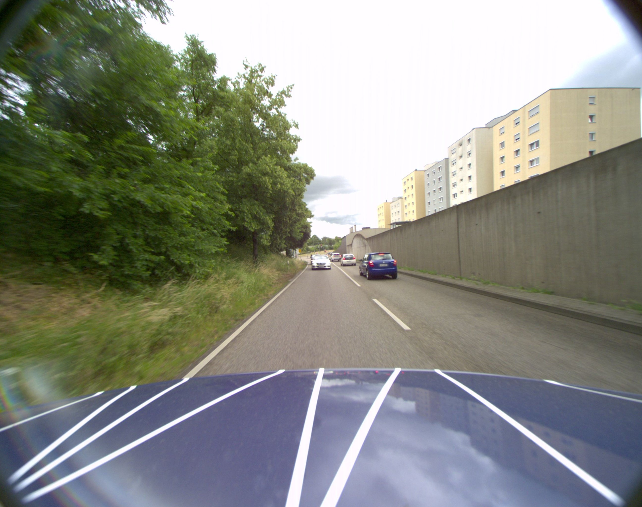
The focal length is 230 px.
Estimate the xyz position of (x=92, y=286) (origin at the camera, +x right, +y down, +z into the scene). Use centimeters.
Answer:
(-534, 71, 525)

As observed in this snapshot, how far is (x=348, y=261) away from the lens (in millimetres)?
26118

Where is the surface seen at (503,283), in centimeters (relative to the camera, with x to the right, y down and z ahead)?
(617, 93, 766)

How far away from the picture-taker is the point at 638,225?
4.31 metres

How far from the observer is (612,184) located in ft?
15.3

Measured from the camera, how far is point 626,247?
4496 millimetres

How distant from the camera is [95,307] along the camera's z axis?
486 cm

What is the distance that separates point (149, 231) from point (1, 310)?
320 cm

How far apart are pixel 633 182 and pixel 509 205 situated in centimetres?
287

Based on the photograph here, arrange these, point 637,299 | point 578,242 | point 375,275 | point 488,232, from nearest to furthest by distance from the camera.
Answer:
1. point 637,299
2. point 578,242
3. point 488,232
4. point 375,275

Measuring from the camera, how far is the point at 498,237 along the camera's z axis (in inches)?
306

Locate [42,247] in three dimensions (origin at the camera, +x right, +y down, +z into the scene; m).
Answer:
(-6.10, -0.19, 4.92)

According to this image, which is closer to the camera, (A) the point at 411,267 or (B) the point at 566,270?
(B) the point at 566,270

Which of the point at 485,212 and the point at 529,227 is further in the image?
the point at 485,212

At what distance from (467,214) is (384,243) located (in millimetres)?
13062

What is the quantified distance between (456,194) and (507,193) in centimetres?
5527

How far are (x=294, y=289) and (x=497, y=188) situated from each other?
50.3 metres

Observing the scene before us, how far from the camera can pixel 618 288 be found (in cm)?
466

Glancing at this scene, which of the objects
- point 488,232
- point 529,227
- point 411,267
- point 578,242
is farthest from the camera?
point 411,267

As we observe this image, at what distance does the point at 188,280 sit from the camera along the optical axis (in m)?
8.26

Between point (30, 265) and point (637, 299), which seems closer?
point (637, 299)

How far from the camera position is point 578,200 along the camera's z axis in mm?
5282

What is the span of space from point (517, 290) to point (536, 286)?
697mm
